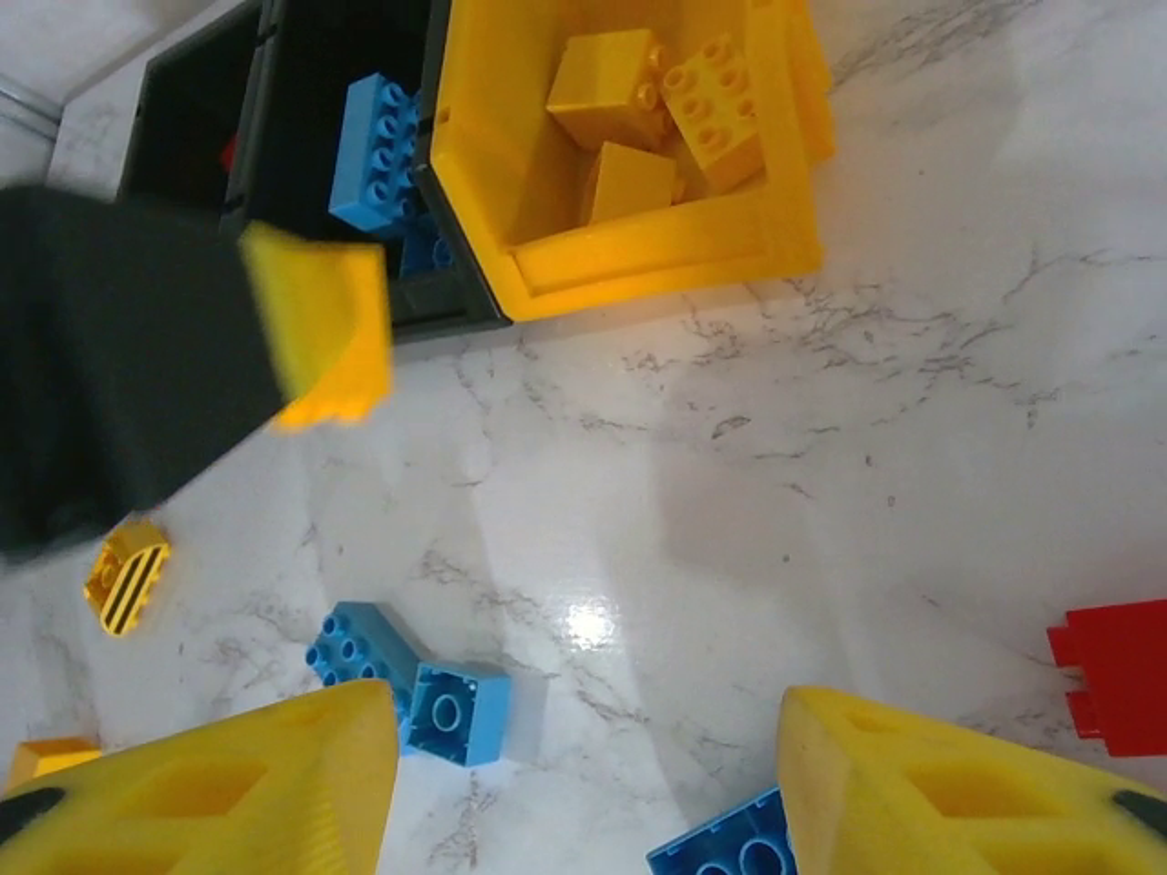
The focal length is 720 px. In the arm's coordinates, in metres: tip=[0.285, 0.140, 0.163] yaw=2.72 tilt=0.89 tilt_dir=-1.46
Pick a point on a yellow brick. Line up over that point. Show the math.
Yellow brick: pixel (320, 329)
Going straight down, the gripper lands at: (852, 692)
Gap right in the image ≈ -0.072 m
Gap up in the image ≈ 0.076 m
Image right, in the arm's axes = (cos(yaw), sin(yaw)) = (cos(2.72), sin(2.72)) = (-0.912, 0.409)
Image up, in the arm's axes = (-sin(yaw), cos(yaw)) = (-0.409, -0.912)
Move = gap right × image right + gap up × image up = -0.072 × (-0.912, 0.409) + 0.076 × (-0.409, -0.912) = (0.035, -0.099) m
Target = tip + move = (0.285, 0.140) + (0.035, -0.099) = (0.320, 0.041) m
Distance to move = √(0.035² + (-0.099)²) = 0.105 m
Lined up already (within 0.02 m)? 0.105 ≥ 0.02, so no
